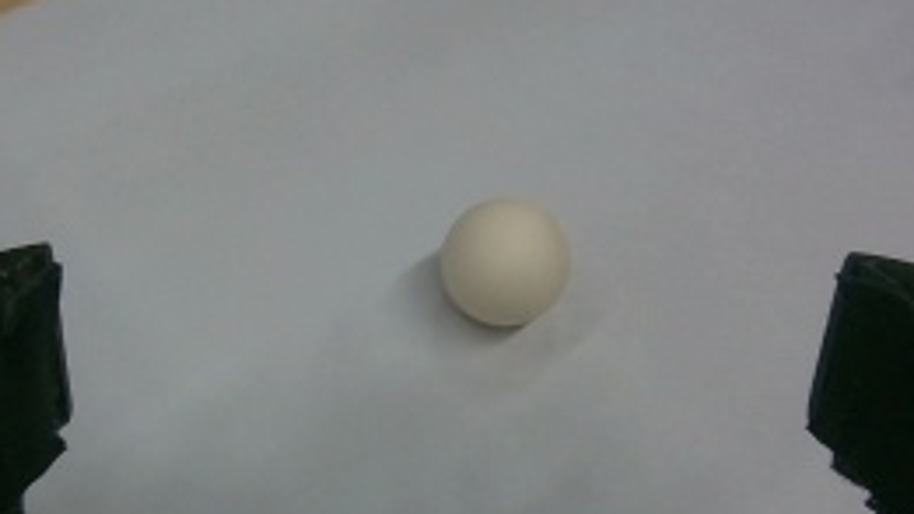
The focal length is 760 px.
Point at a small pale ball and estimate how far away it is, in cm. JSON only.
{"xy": [506, 253], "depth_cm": 22.5}
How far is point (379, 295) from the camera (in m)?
0.259
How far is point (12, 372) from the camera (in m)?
0.075
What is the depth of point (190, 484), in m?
0.218
